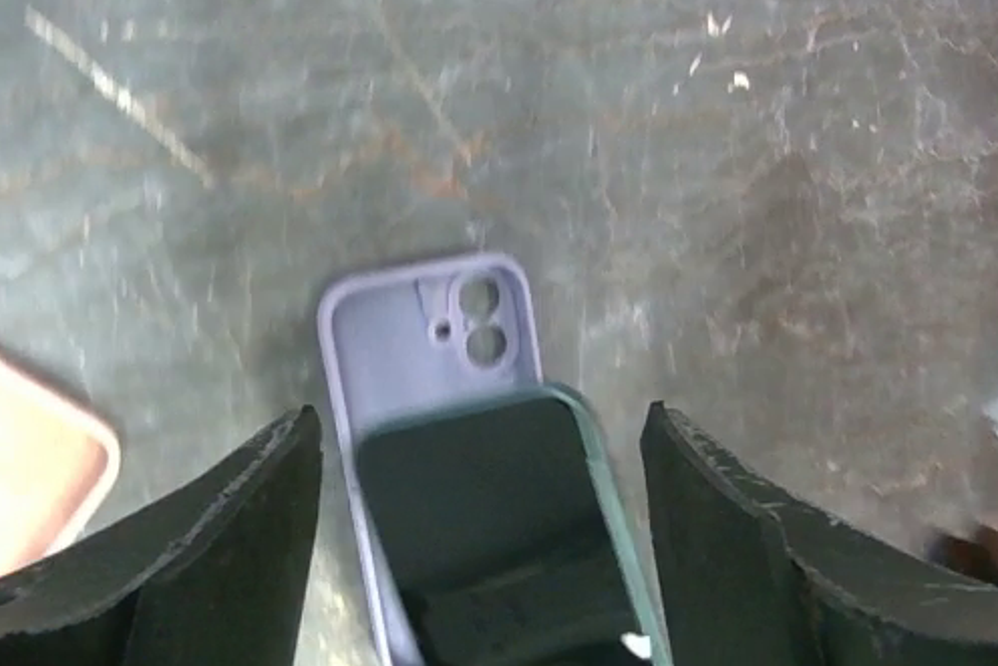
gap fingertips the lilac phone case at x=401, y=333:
16.2cm
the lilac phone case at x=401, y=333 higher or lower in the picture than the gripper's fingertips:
higher
